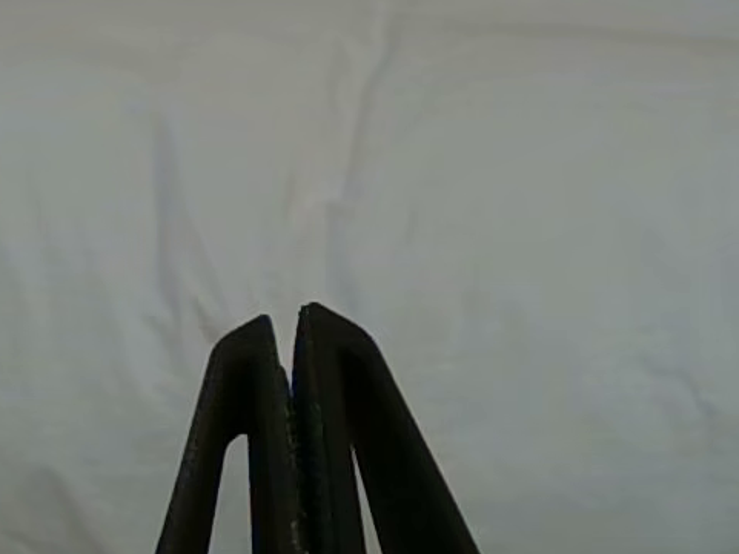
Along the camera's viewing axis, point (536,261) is 0.49 m out.
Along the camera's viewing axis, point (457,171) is 0.52 m out.
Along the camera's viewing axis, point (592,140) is 0.54 m out.
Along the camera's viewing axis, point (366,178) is 0.52 m out.
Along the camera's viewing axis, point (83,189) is 0.50 m out.
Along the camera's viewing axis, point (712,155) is 0.54 m out.
